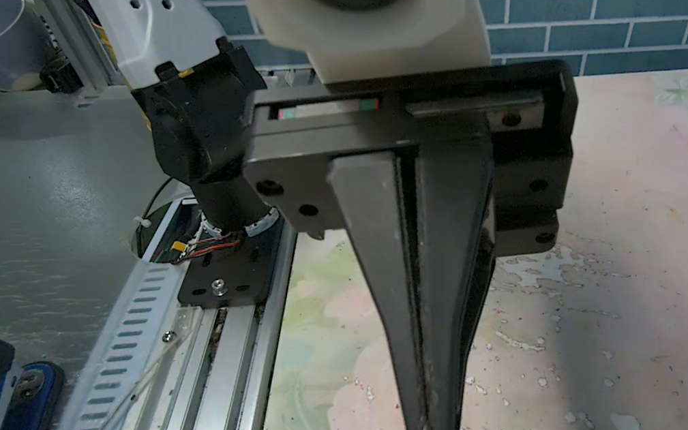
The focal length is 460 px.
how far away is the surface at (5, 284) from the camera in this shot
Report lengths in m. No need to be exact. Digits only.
0.49
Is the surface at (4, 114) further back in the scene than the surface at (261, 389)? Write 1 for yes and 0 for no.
1
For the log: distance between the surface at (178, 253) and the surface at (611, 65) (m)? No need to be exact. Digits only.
0.63
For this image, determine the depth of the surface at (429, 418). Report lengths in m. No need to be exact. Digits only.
0.12
